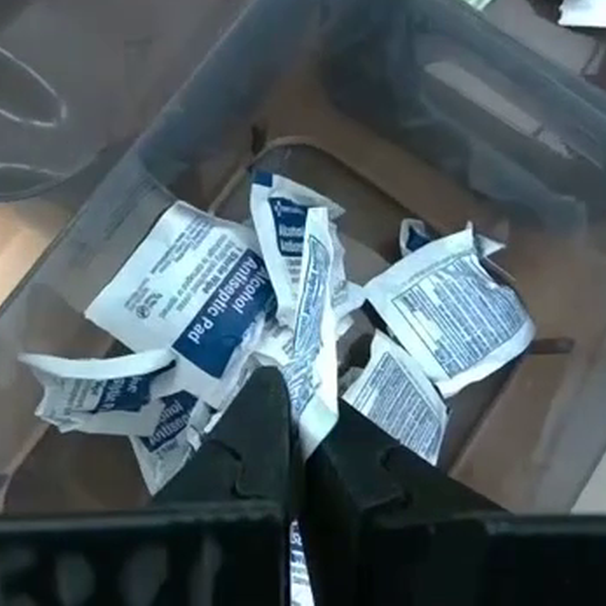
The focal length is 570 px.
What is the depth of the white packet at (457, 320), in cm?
19.4
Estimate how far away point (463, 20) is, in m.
0.131
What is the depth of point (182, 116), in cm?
13.6
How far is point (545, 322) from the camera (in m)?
0.203
